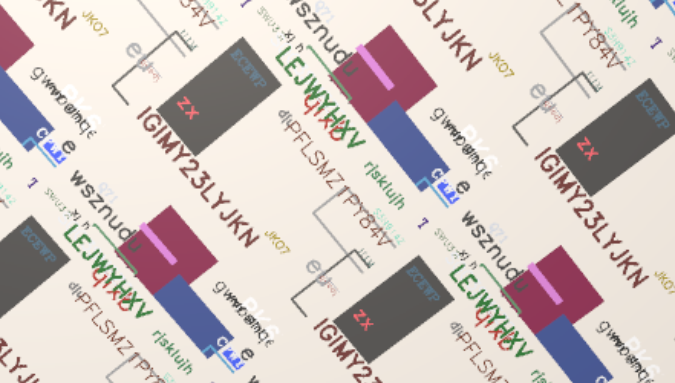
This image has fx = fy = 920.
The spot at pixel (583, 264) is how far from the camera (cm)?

23.8

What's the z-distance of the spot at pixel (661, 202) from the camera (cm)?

23.6

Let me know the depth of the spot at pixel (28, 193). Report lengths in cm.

22.9

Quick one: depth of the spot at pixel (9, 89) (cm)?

22.4

